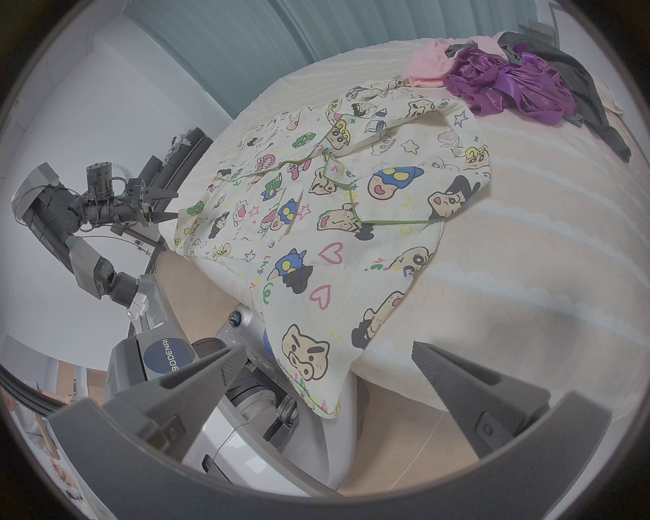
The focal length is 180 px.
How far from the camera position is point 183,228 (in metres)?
0.37

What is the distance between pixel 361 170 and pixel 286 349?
0.23m

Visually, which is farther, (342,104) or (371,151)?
(342,104)

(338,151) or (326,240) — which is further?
(338,151)

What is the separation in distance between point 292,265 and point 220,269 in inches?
6.48

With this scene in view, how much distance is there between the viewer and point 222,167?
1.319ft

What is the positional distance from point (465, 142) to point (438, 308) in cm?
19.1

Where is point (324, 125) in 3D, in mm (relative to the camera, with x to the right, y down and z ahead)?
(2, -253, 279)

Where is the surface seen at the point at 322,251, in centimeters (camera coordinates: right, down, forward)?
(-0.1, -0.8, 16.2)

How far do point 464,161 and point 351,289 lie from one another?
18.4 centimetres

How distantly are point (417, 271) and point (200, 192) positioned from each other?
0.63 m

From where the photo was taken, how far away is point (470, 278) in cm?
11.7

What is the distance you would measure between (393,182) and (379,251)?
0.222 ft

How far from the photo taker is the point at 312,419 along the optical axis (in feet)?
0.88

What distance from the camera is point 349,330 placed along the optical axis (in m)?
0.14

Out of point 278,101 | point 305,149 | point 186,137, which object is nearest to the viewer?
point 305,149

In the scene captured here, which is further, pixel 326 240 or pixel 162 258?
pixel 162 258

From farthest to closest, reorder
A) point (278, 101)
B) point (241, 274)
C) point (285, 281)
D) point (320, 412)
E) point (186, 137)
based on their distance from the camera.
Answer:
point (186, 137), point (278, 101), point (241, 274), point (285, 281), point (320, 412)

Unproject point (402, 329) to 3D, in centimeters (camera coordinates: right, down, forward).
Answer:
(6.3, 5.5, 12.7)

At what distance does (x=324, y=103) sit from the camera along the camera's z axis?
35.1cm

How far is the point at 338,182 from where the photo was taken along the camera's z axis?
7.75 inches

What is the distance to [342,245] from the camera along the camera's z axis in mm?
158

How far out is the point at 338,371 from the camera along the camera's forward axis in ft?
0.42
